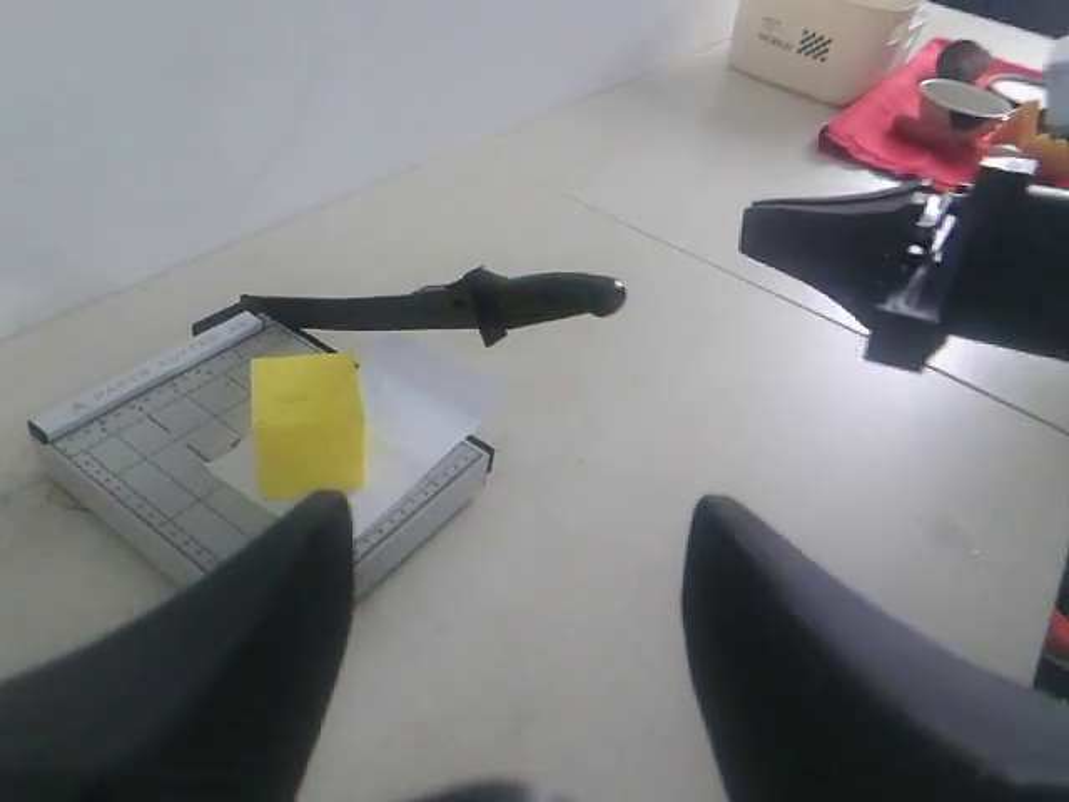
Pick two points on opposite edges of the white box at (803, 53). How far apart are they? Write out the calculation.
Actual span ~ 26.8 cm
Endpoints: (729, 53), (906, 53)
Apparent span = 906 - 729 = 177 px
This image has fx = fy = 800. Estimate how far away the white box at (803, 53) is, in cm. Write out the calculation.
Distance = focal length * actual span / apparent span = 800 * 26.8 / 177 = 121.1 cm
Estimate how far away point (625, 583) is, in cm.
51.3
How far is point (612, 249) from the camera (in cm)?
81.6
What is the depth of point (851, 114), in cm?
115.1
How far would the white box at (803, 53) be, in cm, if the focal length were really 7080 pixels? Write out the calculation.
Distance = focal length * actual span / apparent span = 7080 * 26.8 / 177 = 1072.0 cm
